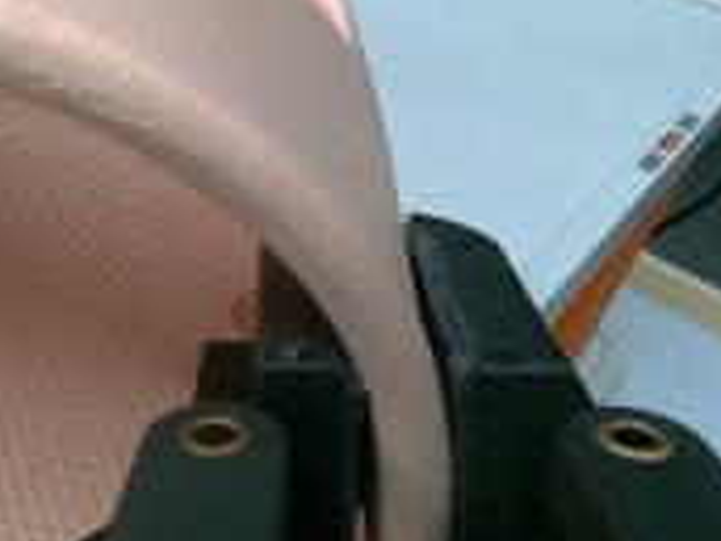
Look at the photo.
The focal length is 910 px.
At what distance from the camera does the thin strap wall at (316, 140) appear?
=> 7.9 cm
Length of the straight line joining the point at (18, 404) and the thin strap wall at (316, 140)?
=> 10.5 cm
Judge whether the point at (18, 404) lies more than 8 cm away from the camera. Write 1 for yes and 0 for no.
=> 1
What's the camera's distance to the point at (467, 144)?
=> 25.0 cm
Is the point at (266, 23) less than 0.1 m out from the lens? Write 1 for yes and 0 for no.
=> 1
